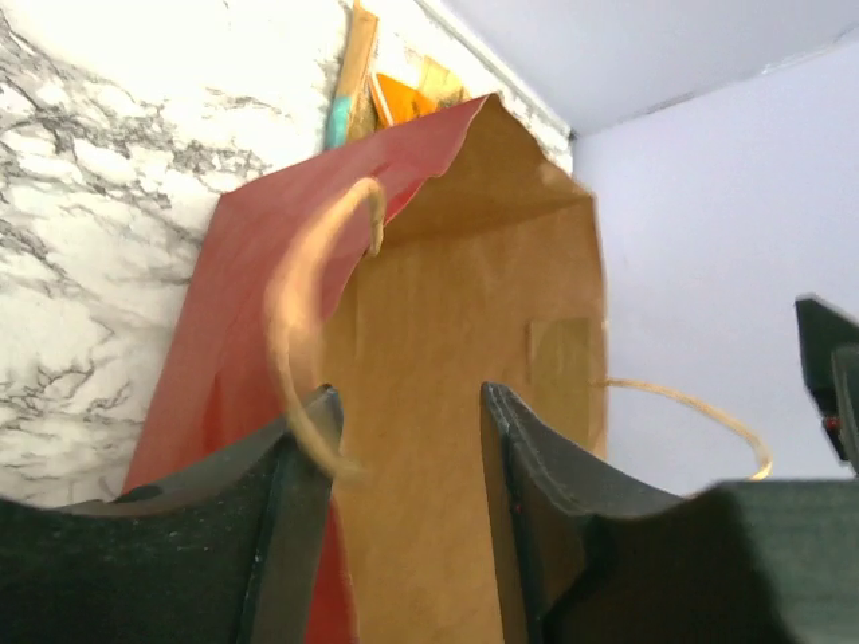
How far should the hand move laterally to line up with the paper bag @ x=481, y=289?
0.043 m to the right
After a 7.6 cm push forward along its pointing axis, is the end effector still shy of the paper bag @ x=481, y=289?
Yes
